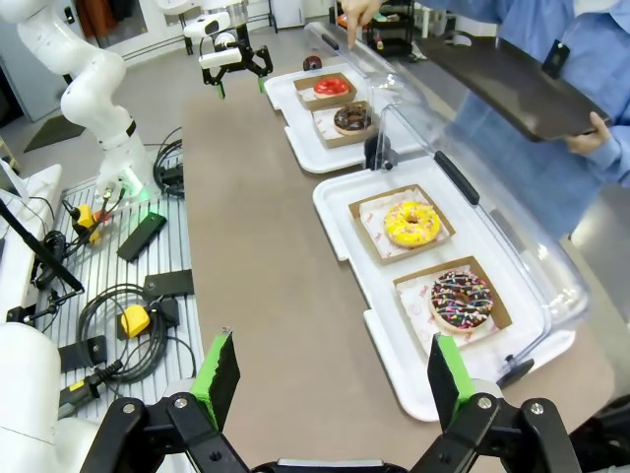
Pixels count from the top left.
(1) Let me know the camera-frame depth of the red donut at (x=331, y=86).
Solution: 34.6 in
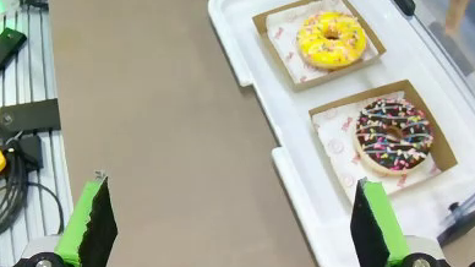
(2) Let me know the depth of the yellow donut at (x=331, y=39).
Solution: 23.8 in
